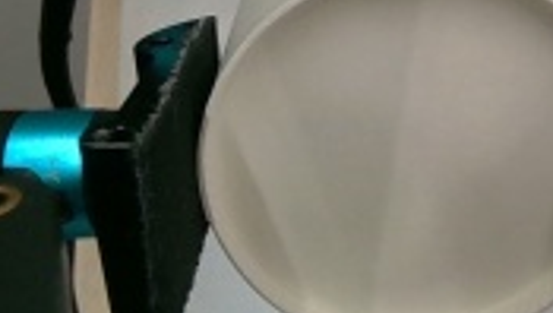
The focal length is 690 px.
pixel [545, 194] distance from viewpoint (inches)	3.3
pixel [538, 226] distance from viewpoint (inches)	3.4
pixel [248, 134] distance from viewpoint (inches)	3.4
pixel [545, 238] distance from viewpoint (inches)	3.4
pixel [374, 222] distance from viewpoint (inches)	3.5
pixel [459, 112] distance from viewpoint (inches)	3.2
